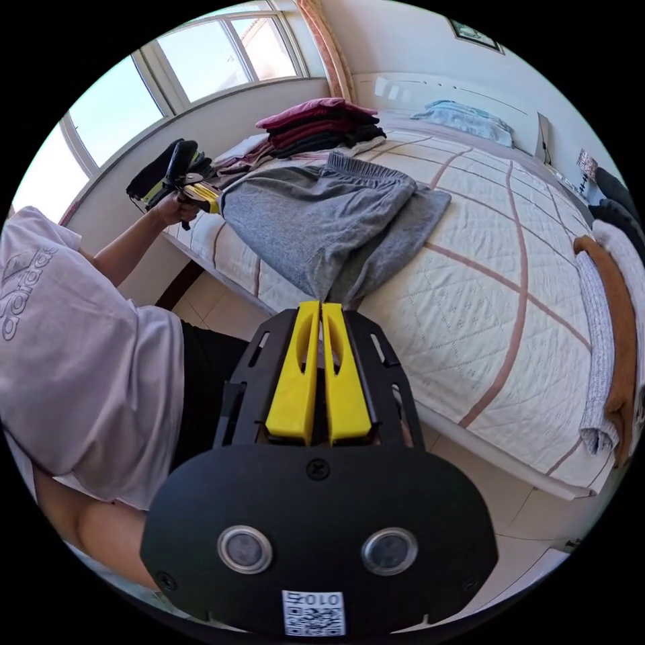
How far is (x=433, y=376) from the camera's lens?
187mm

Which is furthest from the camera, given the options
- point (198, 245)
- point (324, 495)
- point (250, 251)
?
point (198, 245)

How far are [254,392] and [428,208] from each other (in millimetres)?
336

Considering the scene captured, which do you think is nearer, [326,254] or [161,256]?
[326,254]

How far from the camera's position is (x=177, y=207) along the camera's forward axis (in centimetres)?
29.9

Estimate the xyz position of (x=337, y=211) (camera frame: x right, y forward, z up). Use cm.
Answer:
(2.3, 25.2, 18.0)

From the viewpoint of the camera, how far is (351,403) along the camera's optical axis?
0.068 m

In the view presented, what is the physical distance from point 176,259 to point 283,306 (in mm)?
1508

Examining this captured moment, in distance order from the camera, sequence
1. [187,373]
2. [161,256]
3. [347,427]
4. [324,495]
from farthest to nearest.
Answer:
[161,256]
[187,373]
[347,427]
[324,495]

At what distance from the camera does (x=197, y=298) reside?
1.279 m

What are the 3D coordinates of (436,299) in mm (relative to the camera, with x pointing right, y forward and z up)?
(128, 188, 35)

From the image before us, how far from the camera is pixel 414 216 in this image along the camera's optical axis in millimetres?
232

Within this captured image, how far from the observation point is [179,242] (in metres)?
0.558

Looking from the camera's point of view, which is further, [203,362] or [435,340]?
[203,362]

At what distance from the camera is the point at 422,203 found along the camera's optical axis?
24.1cm

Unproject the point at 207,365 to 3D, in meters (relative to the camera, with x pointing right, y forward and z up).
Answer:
(-0.188, 0.271, -0.057)

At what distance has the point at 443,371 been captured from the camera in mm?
179

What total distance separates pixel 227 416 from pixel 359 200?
0.311 metres

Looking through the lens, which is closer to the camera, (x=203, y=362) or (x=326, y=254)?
(x=326, y=254)

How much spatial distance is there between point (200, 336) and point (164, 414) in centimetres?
15.5

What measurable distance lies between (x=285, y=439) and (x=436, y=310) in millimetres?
196

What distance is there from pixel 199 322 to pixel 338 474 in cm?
141.5

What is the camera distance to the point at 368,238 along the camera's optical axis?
21.6cm
